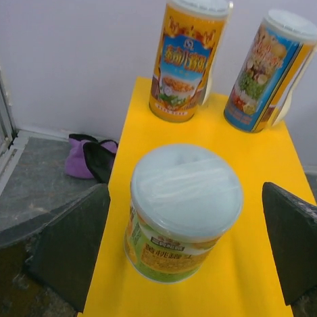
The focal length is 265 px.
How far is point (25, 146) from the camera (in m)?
0.680
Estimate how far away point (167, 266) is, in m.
0.184
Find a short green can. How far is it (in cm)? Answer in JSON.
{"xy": [184, 215], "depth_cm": 15.5}
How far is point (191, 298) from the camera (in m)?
0.204
